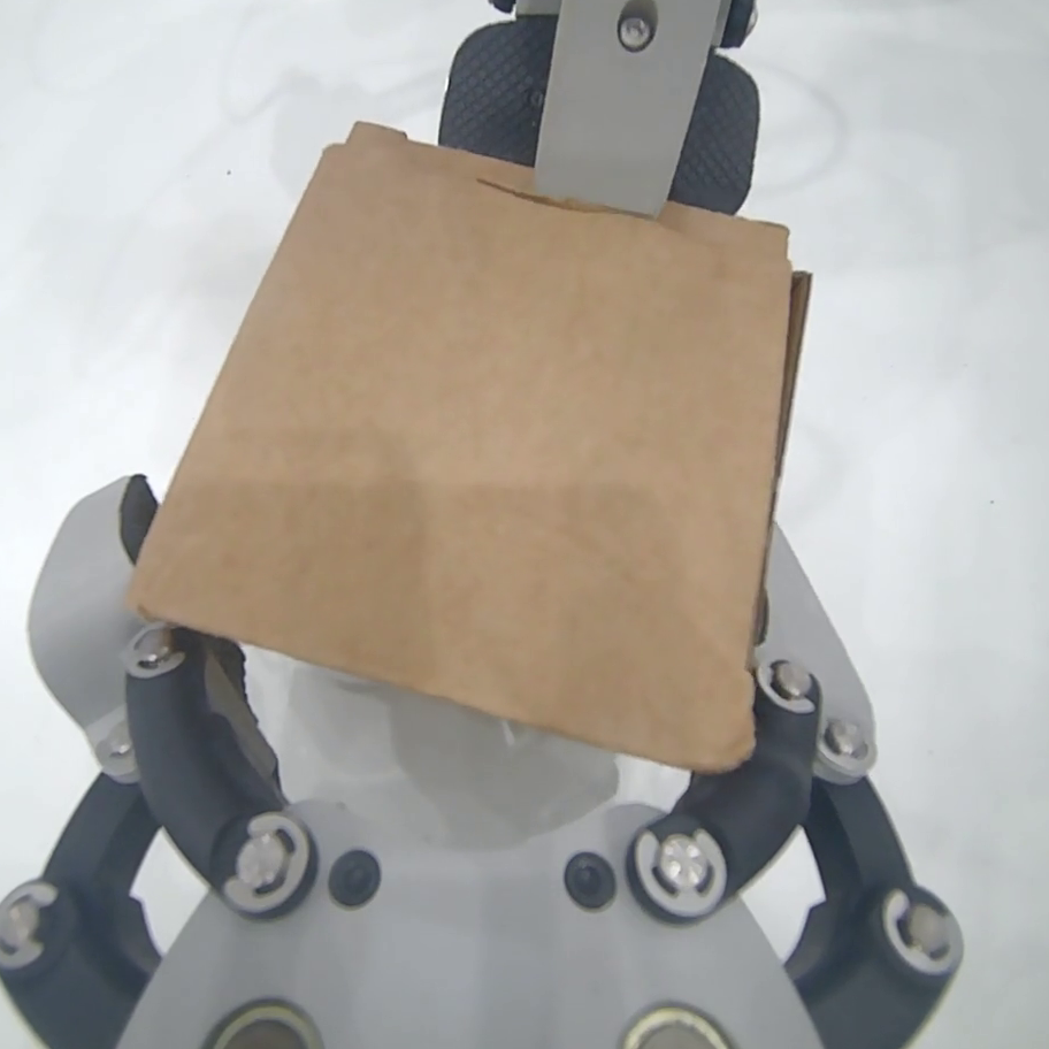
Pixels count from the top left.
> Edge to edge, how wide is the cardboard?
Around 3.1 inches
